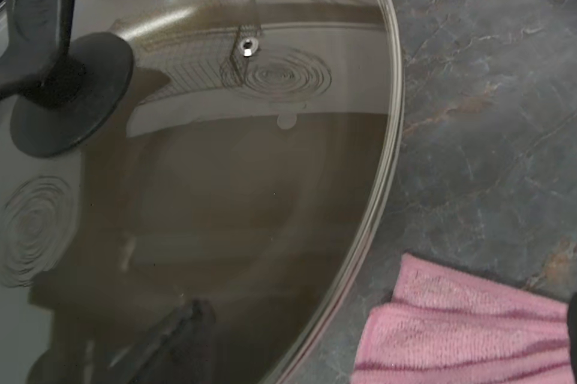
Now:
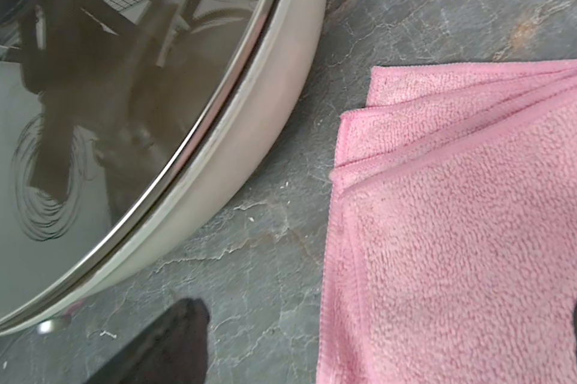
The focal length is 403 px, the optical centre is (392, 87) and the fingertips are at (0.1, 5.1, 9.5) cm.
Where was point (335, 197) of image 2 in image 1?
out of view
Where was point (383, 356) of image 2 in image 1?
out of view
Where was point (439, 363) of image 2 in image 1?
out of view
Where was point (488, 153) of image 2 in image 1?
out of view
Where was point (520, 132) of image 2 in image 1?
out of view
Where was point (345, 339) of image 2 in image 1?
out of view
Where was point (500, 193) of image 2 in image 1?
out of view
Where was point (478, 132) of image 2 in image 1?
[514, 381]
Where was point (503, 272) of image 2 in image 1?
out of view
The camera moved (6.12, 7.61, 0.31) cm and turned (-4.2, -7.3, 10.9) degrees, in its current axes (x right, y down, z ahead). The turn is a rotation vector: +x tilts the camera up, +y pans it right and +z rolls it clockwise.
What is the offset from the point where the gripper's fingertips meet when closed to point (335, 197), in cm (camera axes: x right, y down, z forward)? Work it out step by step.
Same point in image 1: out of view, so can't triangulate
Depth by eye ≈ 20.2 cm
Right of the camera ≈ -2.8 cm
Down from the camera ≈ 5.2 cm
From the fingertips = (right, down, depth) − fingertips = (-2.8, 5.2, 20.2) − (0.1, 5.1, 9.5) = (-2.9, 0.1, 10.7) cm
Is that point where the fingertips would close? no
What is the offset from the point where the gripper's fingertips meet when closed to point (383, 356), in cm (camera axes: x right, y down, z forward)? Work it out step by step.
Same point in image 1: out of view, so can't triangulate
Depth by eye ≈ 16.1 cm
Right of the camera ≈ -0.3 cm
Down from the camera ≈ 10.0 cm
From the fingertips = (right, down, depth) − fingertips = (-0.3, 10.0, 16.1) − (0.1, 5.1, 9.5) = (-0.4, 4.9, 6.6) cm
Is that point where the fingertips would close? no
